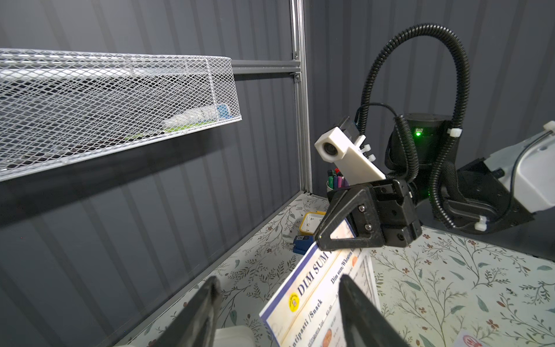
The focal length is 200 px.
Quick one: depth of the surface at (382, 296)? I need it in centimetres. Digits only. 40.5
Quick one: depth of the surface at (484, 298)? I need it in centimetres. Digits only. 37.9
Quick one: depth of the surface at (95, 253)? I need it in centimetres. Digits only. 35.0
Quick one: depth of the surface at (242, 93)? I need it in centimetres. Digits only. 54.5
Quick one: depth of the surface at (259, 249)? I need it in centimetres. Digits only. 55.9
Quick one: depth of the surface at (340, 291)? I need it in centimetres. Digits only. 9.1
